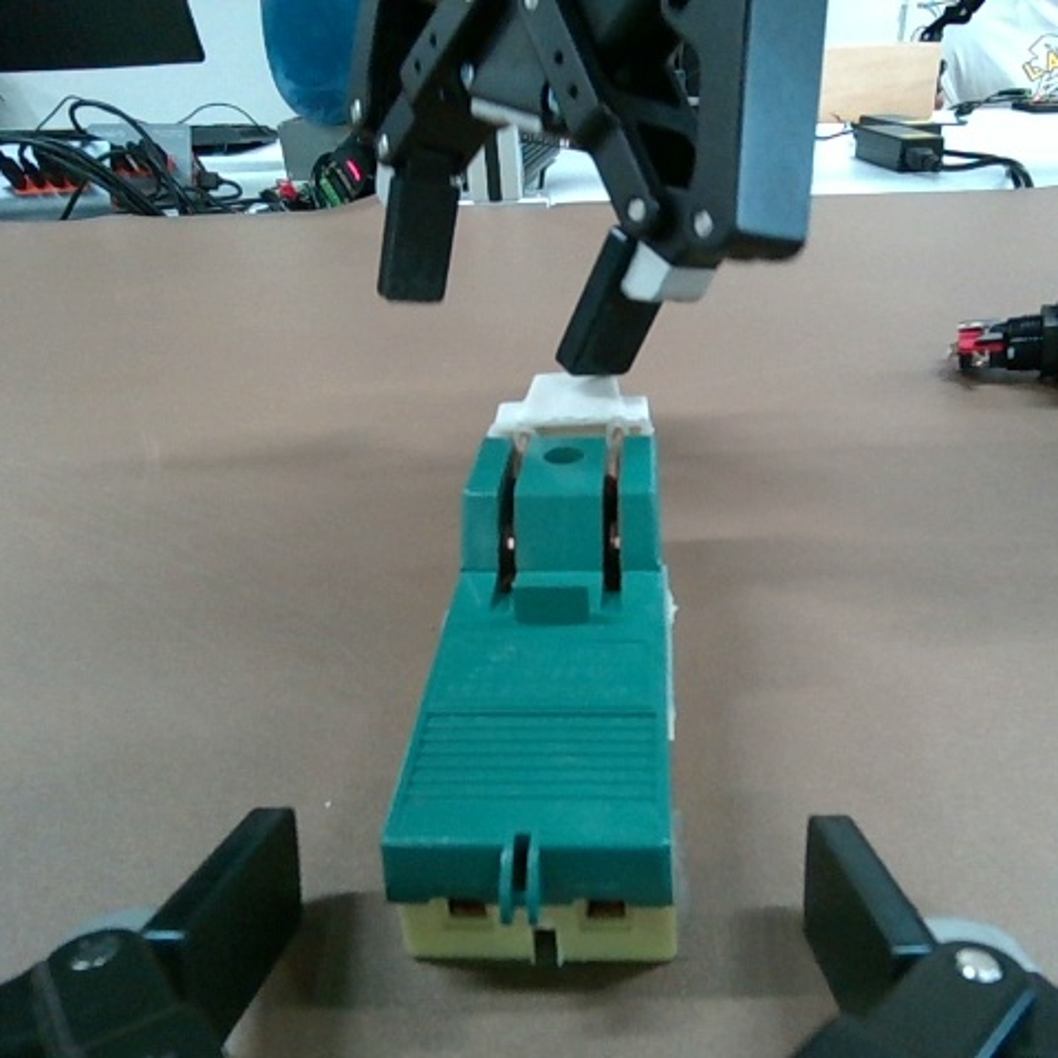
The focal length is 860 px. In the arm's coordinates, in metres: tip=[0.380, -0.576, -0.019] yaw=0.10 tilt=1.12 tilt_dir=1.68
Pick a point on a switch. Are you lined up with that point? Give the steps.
Switch: pixel (536, 728)
Going straight down, the gripper lands at: (554, 861)
Offset right in the image ≈ 0.000 m
Offset up in the image ≈ -0.005 m (measured in the arm's xy plane; from this camera angle, the point appears above the landing spot)
Image right, in the arm's axes = (cos(yaw), sin(yaw)) = (cos(0.10), sin(0.10)) = (0.995, 0.100)
Image up, in the arm's axes = (-sin(yaw), cos(yaw)) = (-0.100, 0.995)
Move = offset right × image right + offset up × image up = 0.000 × (0.995, 0.100) + (-0.005) × (-0.100, 0.995) = (0.001, -0.005) m
Goal = tip + move = (0.380, -0.576) + (0.001, -0.005) = (0.381, -0.581) m
Distance to move = √(0.001² + (-0.005)²) = 0.005 m
Lined up (within 0.02 m)? 0.005 < 0.02, so yes
